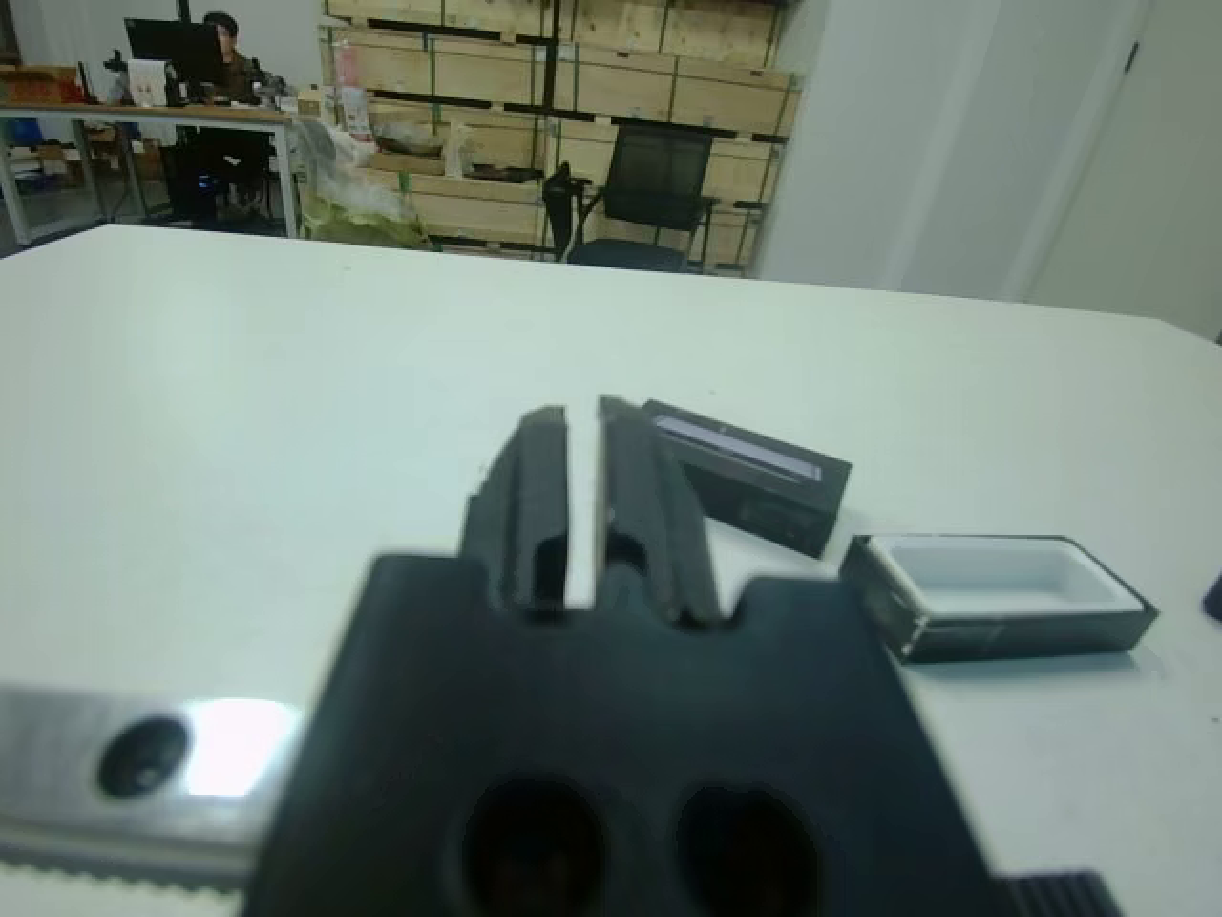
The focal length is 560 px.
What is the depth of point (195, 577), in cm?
22.3
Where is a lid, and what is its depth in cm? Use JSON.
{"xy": [747, 474], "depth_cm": 26.1}
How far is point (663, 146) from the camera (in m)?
2.45
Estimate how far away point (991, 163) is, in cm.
237.1
